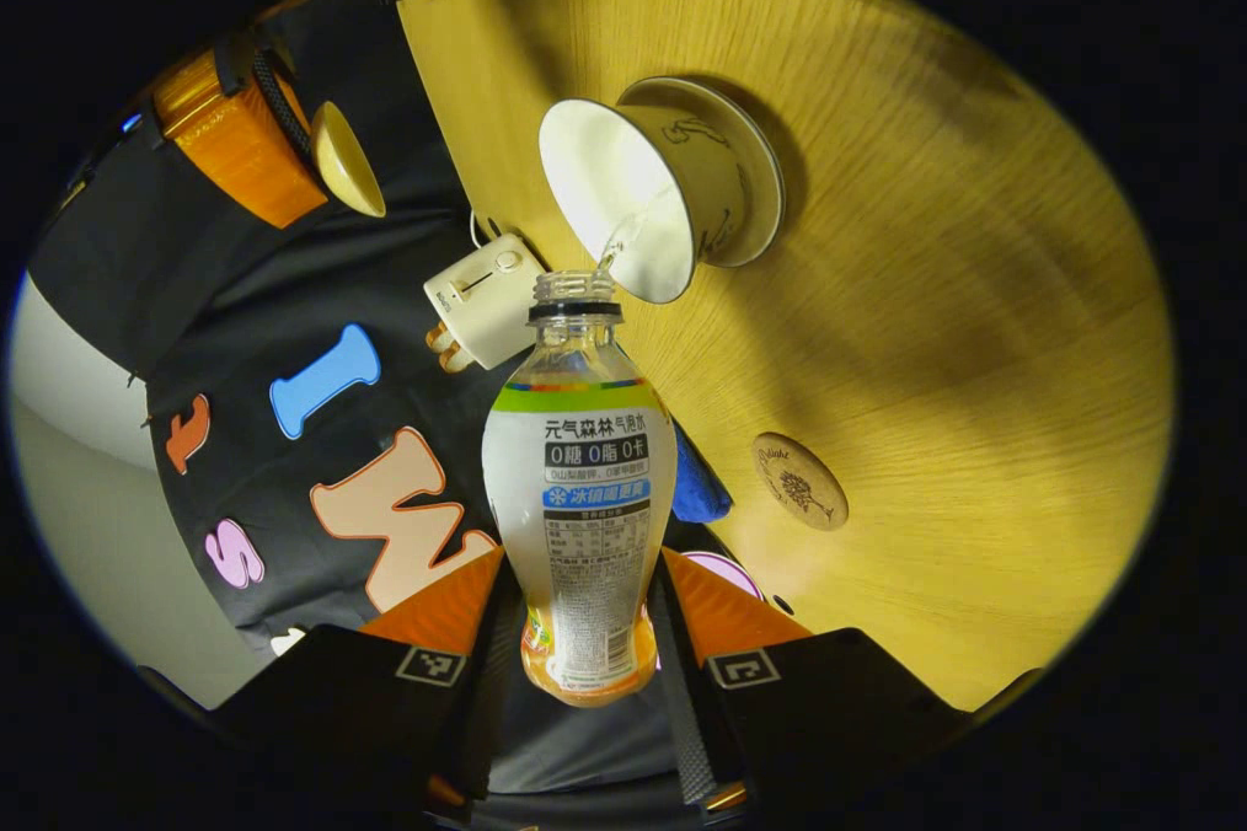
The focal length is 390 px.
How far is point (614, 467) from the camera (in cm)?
9.1
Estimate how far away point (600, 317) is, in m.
0.106
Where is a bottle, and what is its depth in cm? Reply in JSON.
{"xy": [581, 435], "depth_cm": 9.1}
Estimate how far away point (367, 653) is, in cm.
5.8
